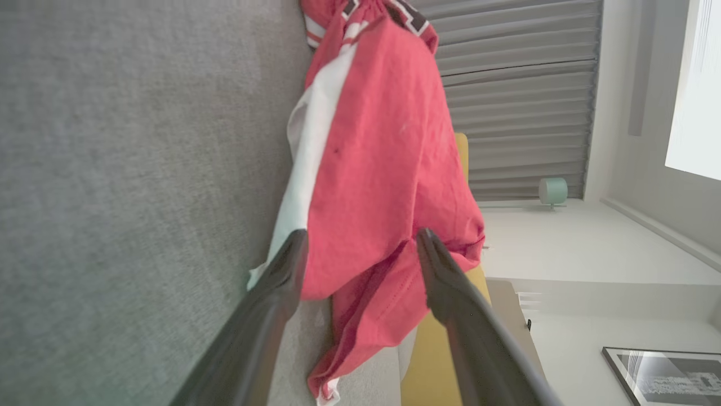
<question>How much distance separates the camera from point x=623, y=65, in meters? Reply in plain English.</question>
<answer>Point x=623, y=65 has a depth from the camera of 2.70 m.</answer>
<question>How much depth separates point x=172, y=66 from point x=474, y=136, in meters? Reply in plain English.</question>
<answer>Point x=474, y=136 sits deeper in the scene than point x=172, y=66, by 3.27 m.</answer>
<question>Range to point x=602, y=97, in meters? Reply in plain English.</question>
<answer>Relative to the camera, point x=602, y=97 sits at a depth of 2.85 m.</answer>
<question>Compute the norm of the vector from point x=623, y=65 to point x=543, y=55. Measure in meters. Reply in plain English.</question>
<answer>A straight line from point x=623, y=65 to point x=543, y=55 would be 0.78 m long.</answer>
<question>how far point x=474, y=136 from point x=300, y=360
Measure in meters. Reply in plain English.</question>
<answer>Taking depth into account, point x=474, y=136 and point x=300, y=360 are 3.68 m apart.</answer>
